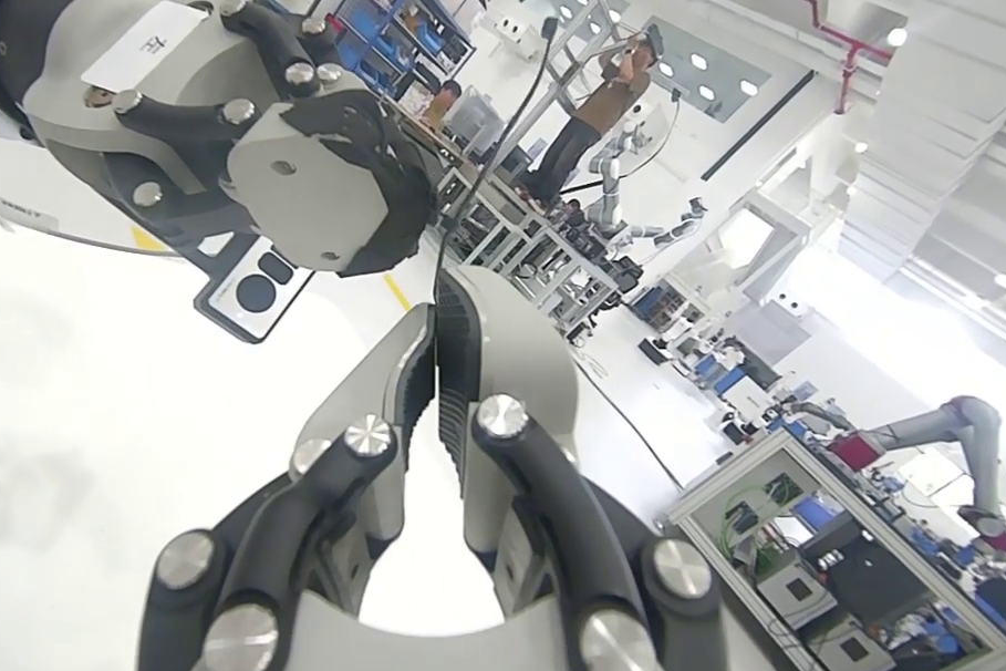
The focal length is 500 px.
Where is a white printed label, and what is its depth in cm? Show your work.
Position in the image: (156, 33)
Endpoints: (101, 88), (186, 6)
Span in pixels = sqrt((186 - 101)^2 + (88 - 6)^2) = 118 px
Actual span: about 3.7 cm
Distance = focal length * actual span / span in pixels = 500 * 3.7 / 118 = 15.7 cm
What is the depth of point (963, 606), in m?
2.30
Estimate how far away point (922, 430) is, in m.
2.78
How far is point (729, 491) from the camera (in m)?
2.88
